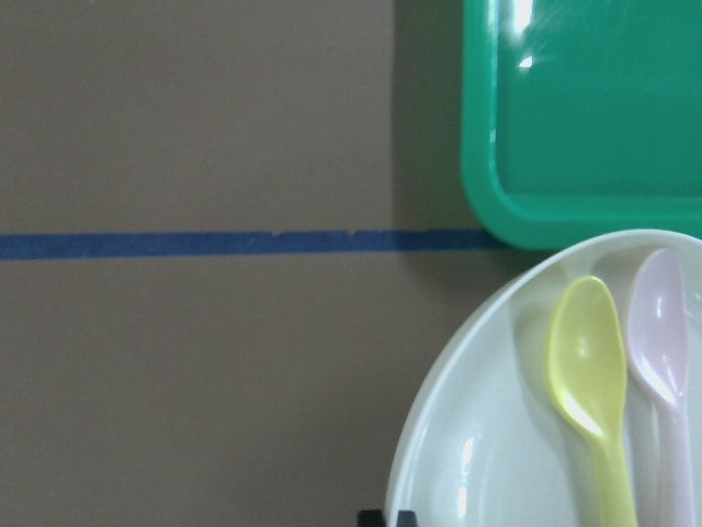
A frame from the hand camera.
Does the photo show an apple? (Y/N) N
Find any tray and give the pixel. column 592, row 110
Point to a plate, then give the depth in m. column 494, row 440, 0.166 m
